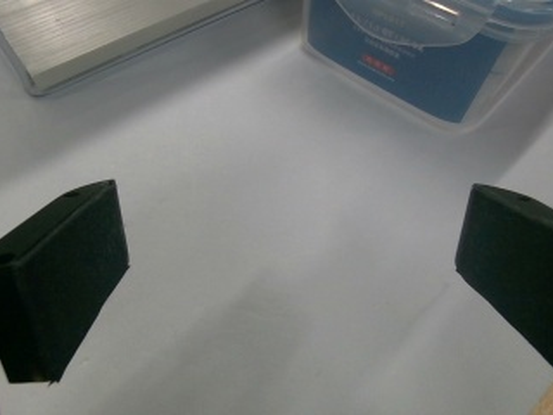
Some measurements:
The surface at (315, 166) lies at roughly 18.0 centimetres from the camera.
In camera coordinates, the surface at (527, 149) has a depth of 19.0 centimetres.
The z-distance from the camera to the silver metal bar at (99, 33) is 20.9 centimetres.
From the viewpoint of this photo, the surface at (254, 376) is 12.9 centimetres away.
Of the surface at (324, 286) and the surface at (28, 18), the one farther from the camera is the surface at (28, 18).
